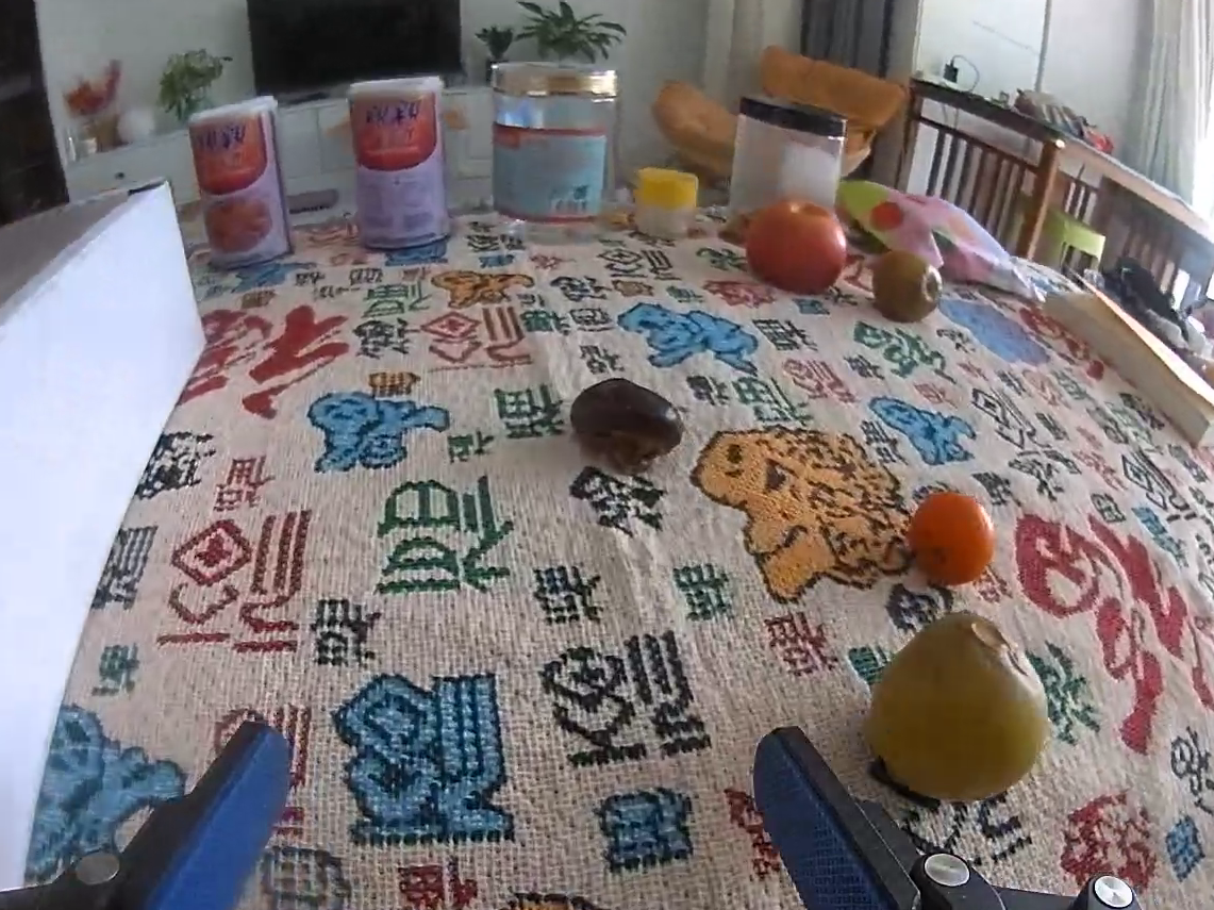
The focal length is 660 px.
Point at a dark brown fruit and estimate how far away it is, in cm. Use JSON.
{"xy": [624, 425], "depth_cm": 23.0}
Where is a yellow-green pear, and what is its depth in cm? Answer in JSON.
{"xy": [957, 707], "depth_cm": 12.7}
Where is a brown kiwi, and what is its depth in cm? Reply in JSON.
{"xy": [910, 281], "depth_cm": 34.4}
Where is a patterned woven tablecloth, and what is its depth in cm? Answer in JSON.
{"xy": [480, 614], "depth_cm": 19.9}
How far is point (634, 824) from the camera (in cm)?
15.1
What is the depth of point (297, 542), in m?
0.22
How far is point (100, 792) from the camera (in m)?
0.15
